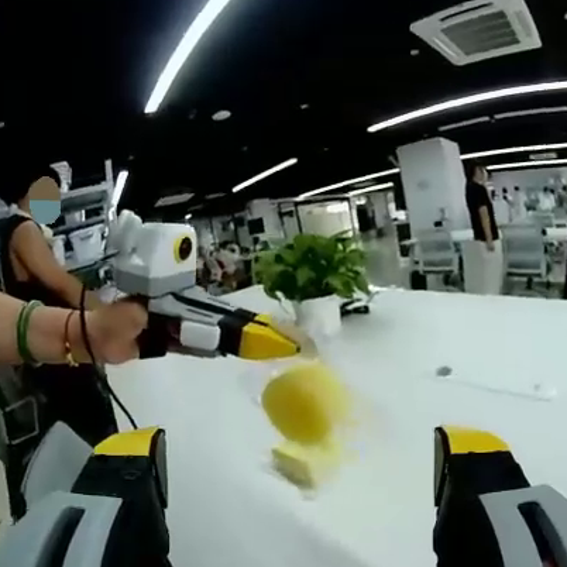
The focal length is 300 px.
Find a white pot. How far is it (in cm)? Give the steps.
Position in the image: (318, 313)
Edges: (296, 315), (340, 315)
Size in pixels = 340 − 296 = 44 px
True size ≈ 13.7 cm
Distance from the camera = focal length × true size ÷ size in pixels = 300 × 13.7 ÷ 44 = 93.4 cm
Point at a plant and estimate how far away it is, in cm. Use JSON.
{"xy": [312, 267], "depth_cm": 85.2}
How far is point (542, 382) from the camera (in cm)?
41.5
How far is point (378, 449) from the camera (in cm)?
40.5
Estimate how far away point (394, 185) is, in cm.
513.5
